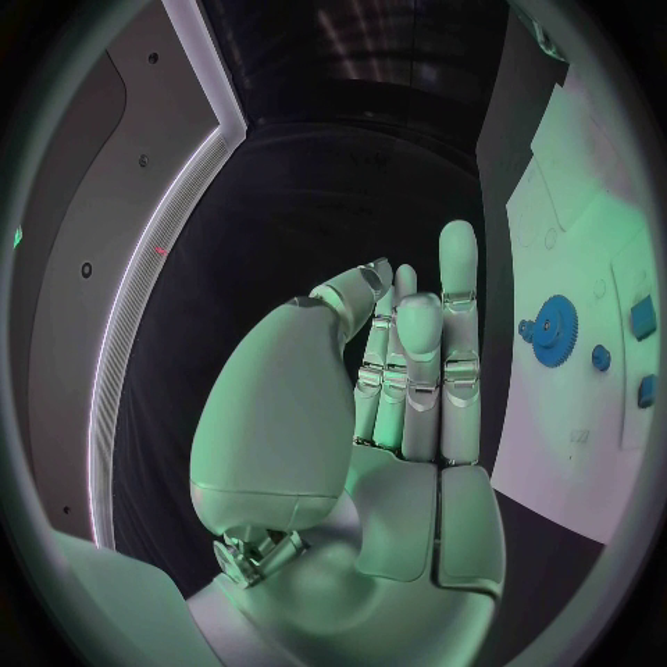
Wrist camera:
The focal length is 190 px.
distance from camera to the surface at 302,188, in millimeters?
766 millimeters
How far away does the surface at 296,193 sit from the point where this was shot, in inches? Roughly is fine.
30 inches
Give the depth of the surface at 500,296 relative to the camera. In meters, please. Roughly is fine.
0.27 meters
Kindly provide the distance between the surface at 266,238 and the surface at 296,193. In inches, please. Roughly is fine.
9 inches
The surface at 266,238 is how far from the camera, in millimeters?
738 millimeters
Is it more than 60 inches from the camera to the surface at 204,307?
nope
